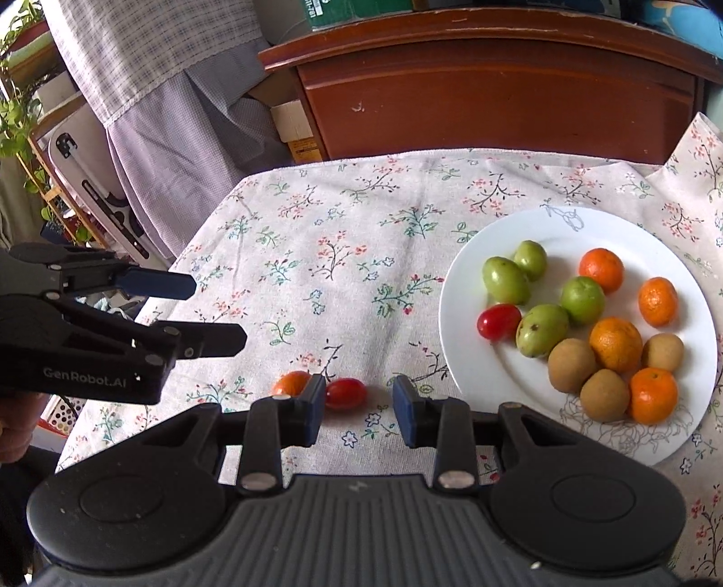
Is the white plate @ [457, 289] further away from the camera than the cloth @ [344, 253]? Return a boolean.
False
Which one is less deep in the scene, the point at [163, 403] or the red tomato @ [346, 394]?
The red tomato @ [346, 394].
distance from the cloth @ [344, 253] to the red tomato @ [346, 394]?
5.3 in.
